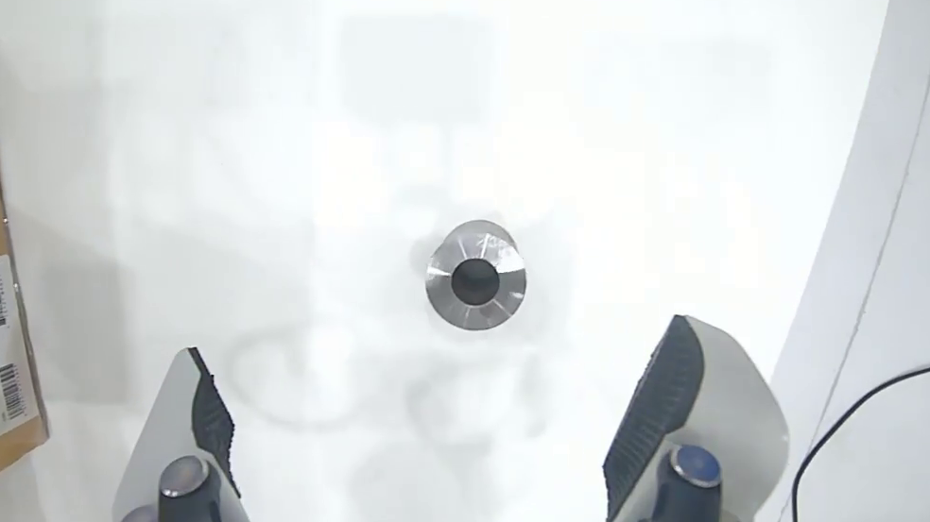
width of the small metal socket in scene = 3.7 cm
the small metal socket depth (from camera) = 17.2 cm
